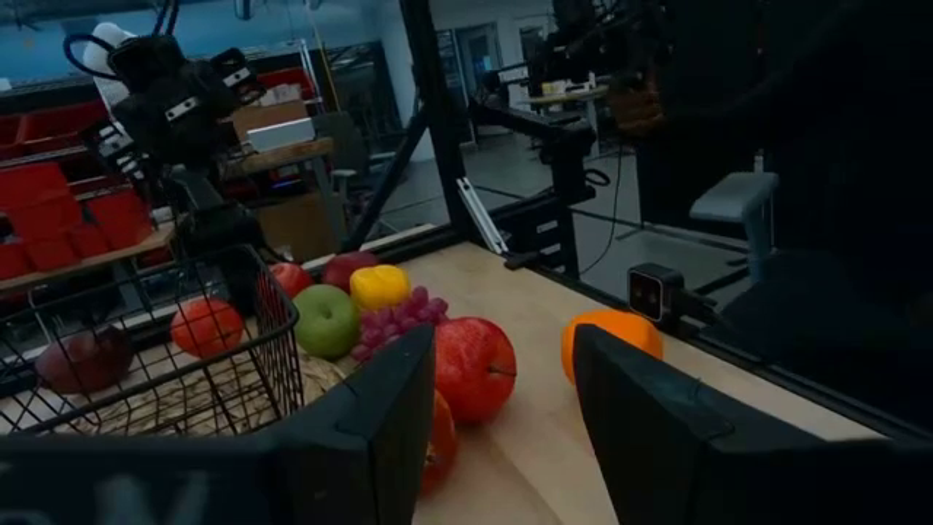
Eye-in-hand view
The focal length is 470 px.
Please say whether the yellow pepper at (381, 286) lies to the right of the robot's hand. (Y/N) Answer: N
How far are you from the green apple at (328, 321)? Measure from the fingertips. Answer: 42.7 cm
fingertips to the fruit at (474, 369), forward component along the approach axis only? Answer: 21.1 cm
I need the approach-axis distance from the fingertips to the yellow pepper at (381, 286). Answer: 40.6 cm
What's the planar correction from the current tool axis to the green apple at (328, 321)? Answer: 16.2 cm to the left, 17.1 cm down
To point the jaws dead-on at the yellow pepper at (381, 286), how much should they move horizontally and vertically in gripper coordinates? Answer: 11.4 cm to the left, 15.1 cm down
